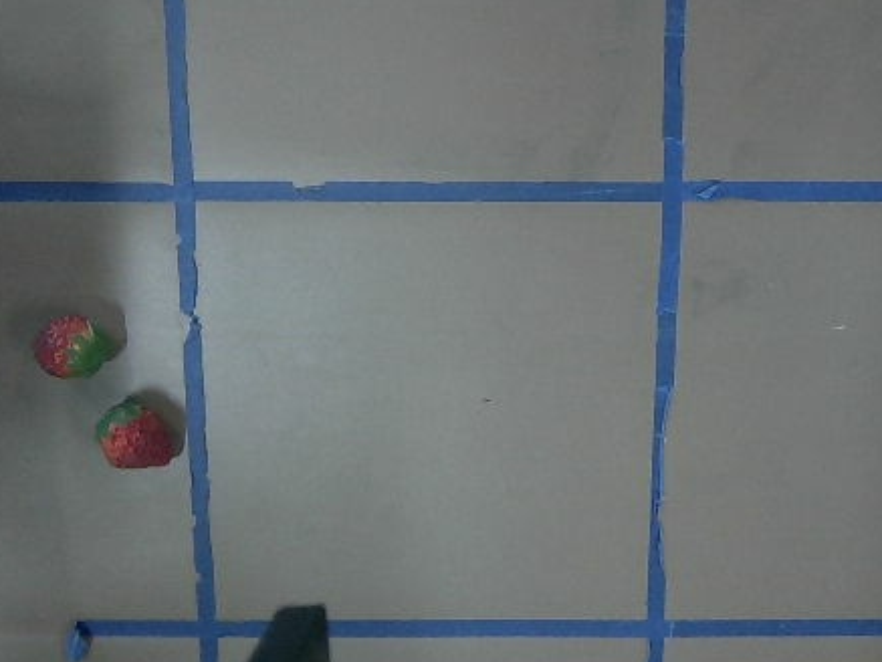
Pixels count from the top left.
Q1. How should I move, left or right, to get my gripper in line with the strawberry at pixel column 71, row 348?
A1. To grasp the strawberry at pixel column 71, row 348, the jaws have to slide left.

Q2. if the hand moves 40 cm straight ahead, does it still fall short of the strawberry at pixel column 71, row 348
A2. Nope.

